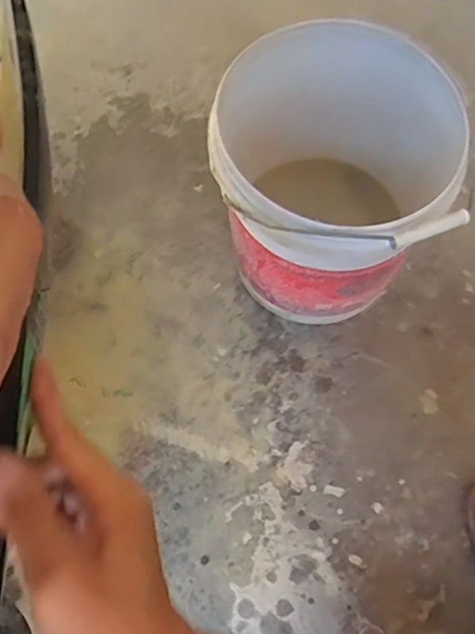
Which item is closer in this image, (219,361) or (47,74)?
(219,361)

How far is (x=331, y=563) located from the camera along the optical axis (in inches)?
24.63

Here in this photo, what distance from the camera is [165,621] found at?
24.3cm

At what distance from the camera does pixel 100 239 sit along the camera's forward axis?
2.730 ft

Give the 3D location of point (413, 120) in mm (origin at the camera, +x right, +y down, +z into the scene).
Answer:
(206, -227, 650)

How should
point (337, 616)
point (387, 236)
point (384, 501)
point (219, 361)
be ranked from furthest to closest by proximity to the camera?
1. point (219, 361)
2. point (384, 501)
3. point (337, 616)
4. point (387, 236)

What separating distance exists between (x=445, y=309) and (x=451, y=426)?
16.5 cm

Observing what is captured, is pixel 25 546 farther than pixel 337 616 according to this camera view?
No

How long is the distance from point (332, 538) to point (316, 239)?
36.2 cm

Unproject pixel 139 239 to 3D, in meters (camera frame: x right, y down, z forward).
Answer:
(-0.147, -0.114, 0.828)

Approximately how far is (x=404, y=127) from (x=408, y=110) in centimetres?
2.6

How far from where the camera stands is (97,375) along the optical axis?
733mm

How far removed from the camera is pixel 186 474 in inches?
26.63

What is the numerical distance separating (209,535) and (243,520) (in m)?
0.046

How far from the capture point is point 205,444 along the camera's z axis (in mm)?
689

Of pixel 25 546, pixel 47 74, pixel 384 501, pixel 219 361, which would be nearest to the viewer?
pixel 25 546

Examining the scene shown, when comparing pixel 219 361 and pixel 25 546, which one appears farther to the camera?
pixel 219 361

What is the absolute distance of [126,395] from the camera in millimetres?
726

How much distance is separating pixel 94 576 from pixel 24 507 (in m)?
0.044

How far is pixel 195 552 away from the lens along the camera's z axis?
0.635m

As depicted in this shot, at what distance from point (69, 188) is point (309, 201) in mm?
373

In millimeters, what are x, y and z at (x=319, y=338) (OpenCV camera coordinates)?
(113, 31, 741)

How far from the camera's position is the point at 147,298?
783 mm
